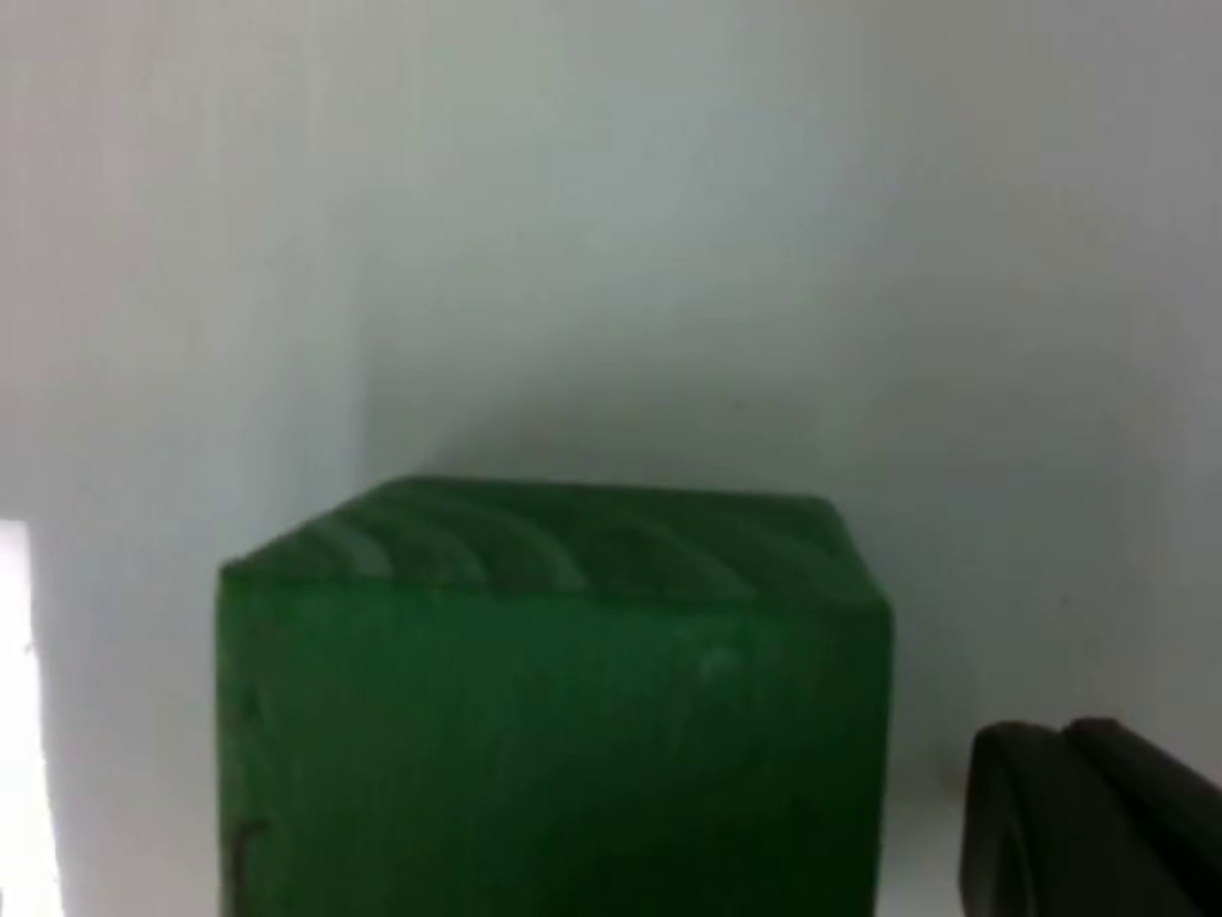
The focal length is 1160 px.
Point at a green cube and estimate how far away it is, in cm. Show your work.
Position in the image: (554, 698)
Endpoints: (218, 697), (888, 697)
Size in pixels = 888 - 218 = 670 px
Physical size ≈ 4.9 cm
Depth = focal length * physical size / size in pixels = 1160 * 4.9 / 670 = 8.5 cm
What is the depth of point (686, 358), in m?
0.129
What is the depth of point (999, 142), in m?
0.123
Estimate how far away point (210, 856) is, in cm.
14.3
